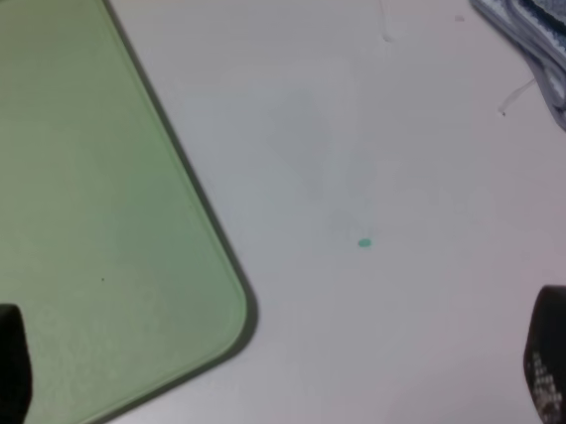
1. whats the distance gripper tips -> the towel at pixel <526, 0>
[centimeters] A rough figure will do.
40cm
